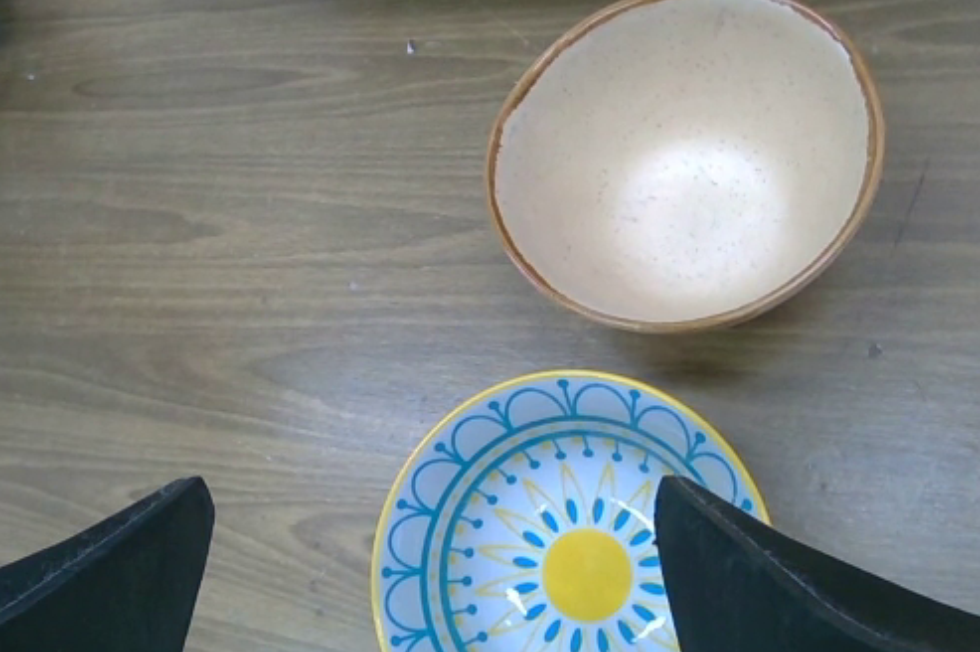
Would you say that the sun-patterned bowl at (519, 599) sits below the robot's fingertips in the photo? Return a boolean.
True.
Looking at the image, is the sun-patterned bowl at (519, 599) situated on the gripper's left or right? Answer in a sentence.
From the hand's current position, the sun-patterned bowl at (519, 599) is to the right.
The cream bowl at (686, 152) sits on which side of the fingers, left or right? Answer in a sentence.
The lateral correction needed for the cream bowl at (686, 152) is to the right.
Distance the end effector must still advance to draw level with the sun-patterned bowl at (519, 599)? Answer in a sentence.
The remaining forward travel before the fingers are even with the sun-patterned bowl at (519, 599) is 1.6 inches.
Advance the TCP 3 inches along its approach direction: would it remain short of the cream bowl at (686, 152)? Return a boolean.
True
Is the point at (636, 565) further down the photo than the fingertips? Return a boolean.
True.
